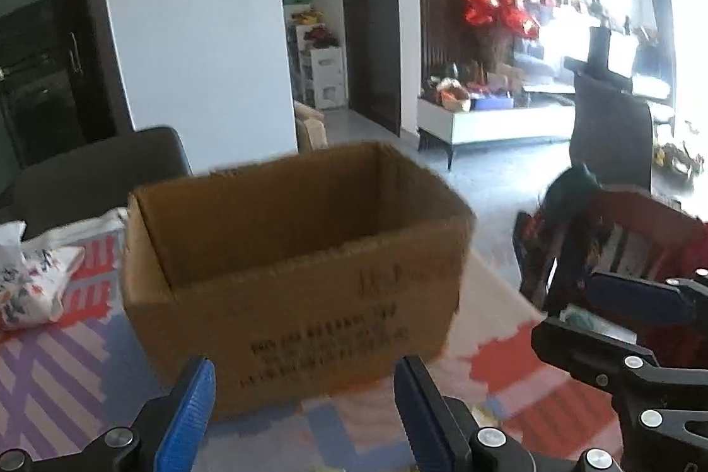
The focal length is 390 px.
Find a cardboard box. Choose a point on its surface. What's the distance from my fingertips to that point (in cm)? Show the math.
Where the fingertips would meet: pixel (303, 365), depth ≈ 13.1 cm
Cardboard box: pixel (303, 272), depth ≈ 21.5 cm
Forward = object depth − fingertip depth = 21.5 − 13.1 = 8.4 cm
Right of the fingertips ≈ 0.0 cm
Down from the fingertips ≈ -3.0 cm
Total distance = √(forward² + right² + down²) = √(8.4² + 0.0² + (-3.0)²) = 8.9 cm
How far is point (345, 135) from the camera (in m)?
2.85
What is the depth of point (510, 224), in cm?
174.8
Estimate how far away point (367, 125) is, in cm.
302.7
